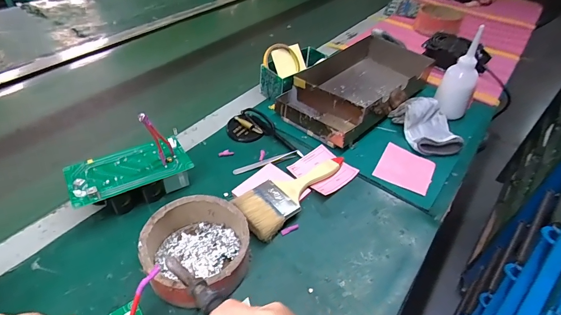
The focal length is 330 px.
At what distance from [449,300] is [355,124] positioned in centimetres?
99.5

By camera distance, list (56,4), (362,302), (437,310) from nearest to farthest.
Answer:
1. (362,302)
2. (56,4)
3. (437,310)

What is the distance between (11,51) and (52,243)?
2.105 feet

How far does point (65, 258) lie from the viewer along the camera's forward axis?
412mm

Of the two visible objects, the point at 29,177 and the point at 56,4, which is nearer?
the point at 29,177

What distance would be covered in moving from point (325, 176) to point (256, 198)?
125 millimetres

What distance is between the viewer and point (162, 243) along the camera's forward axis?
1.416ft

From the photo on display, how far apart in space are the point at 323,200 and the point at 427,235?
0.488 ft

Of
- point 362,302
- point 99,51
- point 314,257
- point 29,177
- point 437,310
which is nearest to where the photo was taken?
point 362,302

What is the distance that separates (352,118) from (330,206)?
17.3 centimetres

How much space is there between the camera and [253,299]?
1.265 feet

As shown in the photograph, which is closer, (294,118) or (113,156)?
(113,156)

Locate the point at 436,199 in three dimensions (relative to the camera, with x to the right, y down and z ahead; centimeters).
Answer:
(23.8, 6.3, 50.3)

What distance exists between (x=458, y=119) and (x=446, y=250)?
0.82 meters

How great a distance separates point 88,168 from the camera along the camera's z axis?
446mm

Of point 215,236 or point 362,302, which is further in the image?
point 215,236

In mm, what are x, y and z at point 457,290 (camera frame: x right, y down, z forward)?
(647, 486, 1210)

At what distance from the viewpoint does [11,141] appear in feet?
1.85

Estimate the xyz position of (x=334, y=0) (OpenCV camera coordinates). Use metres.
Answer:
(0.188, -0.543, 1.147)

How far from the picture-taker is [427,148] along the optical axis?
56.2 cm

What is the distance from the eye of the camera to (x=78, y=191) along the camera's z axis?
411 mm

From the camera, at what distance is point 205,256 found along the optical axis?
41.0 centimetres

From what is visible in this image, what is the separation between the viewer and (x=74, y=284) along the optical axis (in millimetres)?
390
